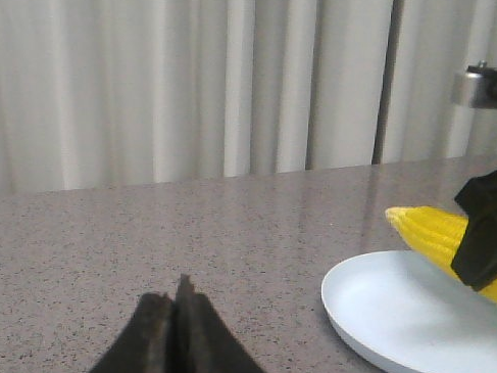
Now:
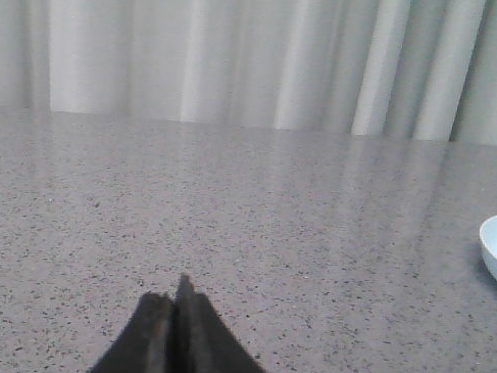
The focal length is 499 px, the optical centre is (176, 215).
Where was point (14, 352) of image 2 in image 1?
out of view
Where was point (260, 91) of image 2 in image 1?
[136, 151]
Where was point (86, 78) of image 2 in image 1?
out of view
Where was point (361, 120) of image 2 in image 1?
[230, 164]
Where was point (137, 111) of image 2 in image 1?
[21, 186]
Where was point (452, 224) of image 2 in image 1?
[306, 274]
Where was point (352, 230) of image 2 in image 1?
[225, 300]
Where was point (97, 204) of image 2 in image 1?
out of view
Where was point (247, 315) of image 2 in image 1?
out of view
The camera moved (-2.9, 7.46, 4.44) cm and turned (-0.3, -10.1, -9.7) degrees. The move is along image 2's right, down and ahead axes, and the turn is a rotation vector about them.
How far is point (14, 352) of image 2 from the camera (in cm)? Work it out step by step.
In image 1: out of view, so can't triangulate
Estimated depth ≈ 23.3 cm
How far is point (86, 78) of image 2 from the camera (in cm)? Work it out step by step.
In image 1: out of view, so can't triangulate
Estimated depth ≈ 67.7 cm
